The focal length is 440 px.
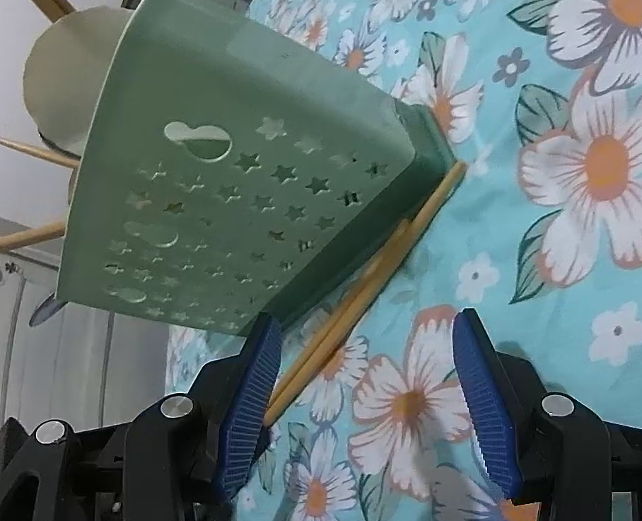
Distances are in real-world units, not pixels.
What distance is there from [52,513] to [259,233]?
6.08 inches

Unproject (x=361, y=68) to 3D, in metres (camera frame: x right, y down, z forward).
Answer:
(0.024, -0.120, 0.252)

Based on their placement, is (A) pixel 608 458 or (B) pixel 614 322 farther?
(B) pixel 614 322

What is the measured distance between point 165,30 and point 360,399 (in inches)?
6.58

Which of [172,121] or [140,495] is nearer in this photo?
[140,495]

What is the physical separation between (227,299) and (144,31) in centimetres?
16.0

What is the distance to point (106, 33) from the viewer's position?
14.5cm

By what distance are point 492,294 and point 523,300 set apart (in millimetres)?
14

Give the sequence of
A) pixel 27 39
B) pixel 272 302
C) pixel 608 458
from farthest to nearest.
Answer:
pixel 27 39 > pixel 272 302 > pixel 608 458

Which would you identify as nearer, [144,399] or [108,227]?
[108,227]

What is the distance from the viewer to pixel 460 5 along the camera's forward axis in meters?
0.181

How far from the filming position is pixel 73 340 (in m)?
1.501

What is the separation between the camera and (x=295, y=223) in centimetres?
19.4

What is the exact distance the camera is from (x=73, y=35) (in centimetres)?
14.0

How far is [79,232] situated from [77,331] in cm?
162.6

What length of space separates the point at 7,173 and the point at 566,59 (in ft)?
5.492

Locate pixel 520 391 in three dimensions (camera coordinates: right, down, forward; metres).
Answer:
(0.043, 0.030, 0.086)

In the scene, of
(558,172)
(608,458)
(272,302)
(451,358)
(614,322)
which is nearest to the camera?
(608,458)

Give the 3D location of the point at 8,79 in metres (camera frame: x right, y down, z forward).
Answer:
(-1.275, -0.662, 1.286)

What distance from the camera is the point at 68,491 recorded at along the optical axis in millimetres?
62

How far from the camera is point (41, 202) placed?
130.7cm

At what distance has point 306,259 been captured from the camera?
218mm

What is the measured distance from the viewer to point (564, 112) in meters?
0.127
